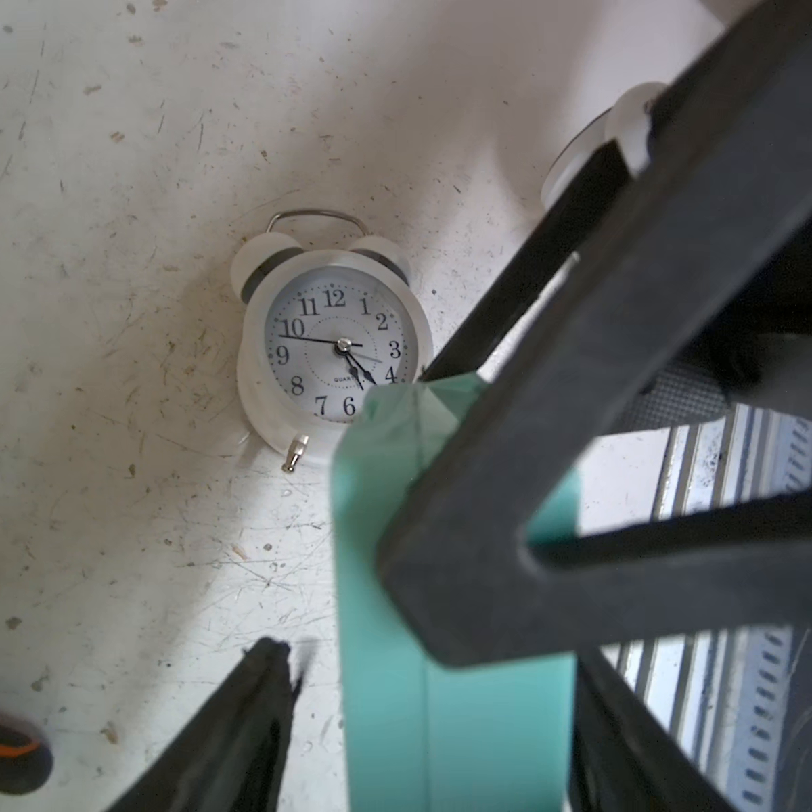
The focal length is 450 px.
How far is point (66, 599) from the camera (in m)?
0.18
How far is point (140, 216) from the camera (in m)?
0.21
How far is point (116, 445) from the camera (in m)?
0.19
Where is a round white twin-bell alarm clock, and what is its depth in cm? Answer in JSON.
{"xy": [335, 325], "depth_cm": 19.6}
